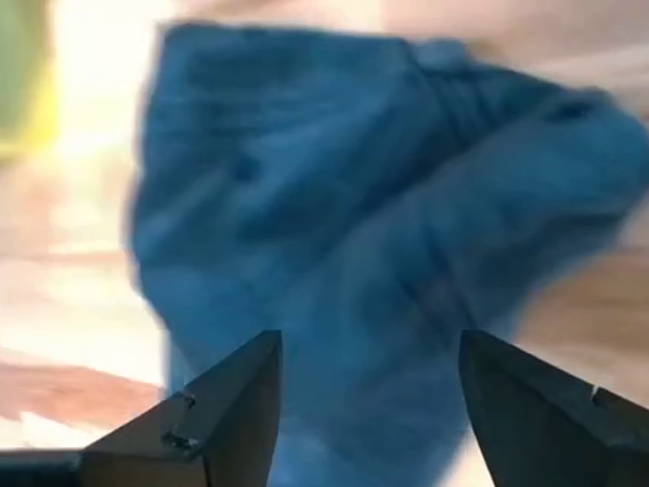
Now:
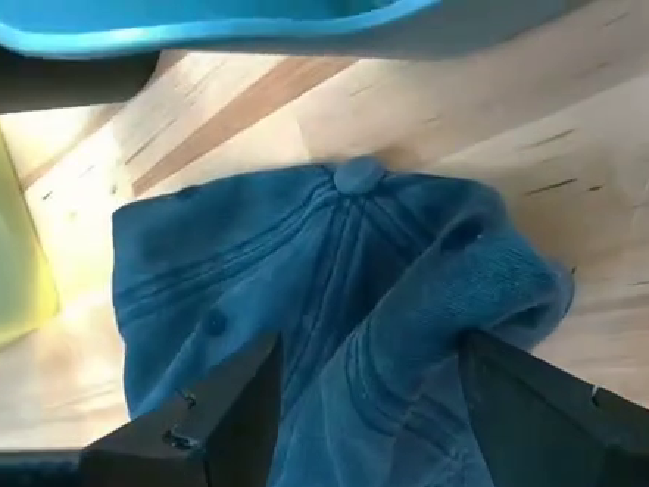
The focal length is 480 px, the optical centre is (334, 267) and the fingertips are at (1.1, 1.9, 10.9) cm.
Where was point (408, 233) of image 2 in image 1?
[477, 126]
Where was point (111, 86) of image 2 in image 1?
out of view
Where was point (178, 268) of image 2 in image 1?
[220, 104]
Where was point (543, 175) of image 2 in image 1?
[634, 103]
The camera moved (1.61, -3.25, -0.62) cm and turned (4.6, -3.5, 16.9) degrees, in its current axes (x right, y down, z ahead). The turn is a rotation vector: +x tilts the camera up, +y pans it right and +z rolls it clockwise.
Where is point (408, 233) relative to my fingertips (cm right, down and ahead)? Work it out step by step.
In image 1: (477, 126)
Lens distortion: small
Corrected for the turn = (477, 126) rotated by (-4.6, 3.5, -16.9) degrees = (464, 125)
Shift in y = 125 - 233 = -108 px
Pixels from centre = 125 - 267 = -142 px
Depth = (focal length * move down - pixels from centre * move ahead) / shift = (480 * (-3.25) - (-142) * (-0.62)) / (-108) = (-1560 - 88.04) / (-108) = -1648.04 / (-108) = 15.3 cm
Right of the camera = (x - centre x) * depth / focal length = (408 - 334) * 15.3 / 480 = 2.4 cm
Down from the camera = (y - centre y) * depth / focal length = (233 - 267) * 15.3 / 480 = -1.1 cm
From the fingertips = (right, down, depth) - fingertips = (2.4, -1.1, 15.3) - (1.1, 1.9, 10.9) = (1.3, -3.0, 4.4) cm
Between the fingers? no
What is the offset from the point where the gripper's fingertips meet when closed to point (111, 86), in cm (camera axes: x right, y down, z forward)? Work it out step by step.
In image 1: out of view, so can't triangulate
Depth by eye: about 21.6 cm
Right of the camera: about -10.2 cm
Down from the camera: about -8.2 cm
From the fingertips = (right, down, depth) - fingertips = (-10.2, -8.2, 21.6) - (1.1, 1.9, 10.9) = (-11.3, -10.1, 10.7) cm
Between the fingers? no
